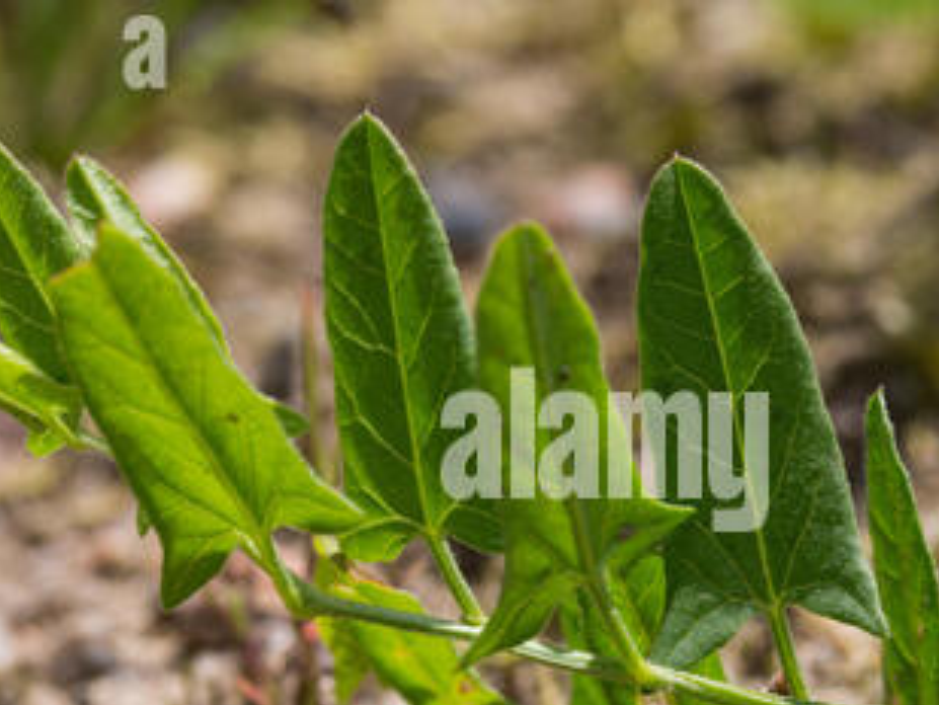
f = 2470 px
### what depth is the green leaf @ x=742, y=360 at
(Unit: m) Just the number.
0.180

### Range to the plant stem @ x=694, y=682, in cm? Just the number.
17.8

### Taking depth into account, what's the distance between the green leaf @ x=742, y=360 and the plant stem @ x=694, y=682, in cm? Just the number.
2.4

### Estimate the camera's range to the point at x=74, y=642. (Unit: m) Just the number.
0.261

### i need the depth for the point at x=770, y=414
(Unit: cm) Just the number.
18.1

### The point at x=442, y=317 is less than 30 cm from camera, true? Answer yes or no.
yes

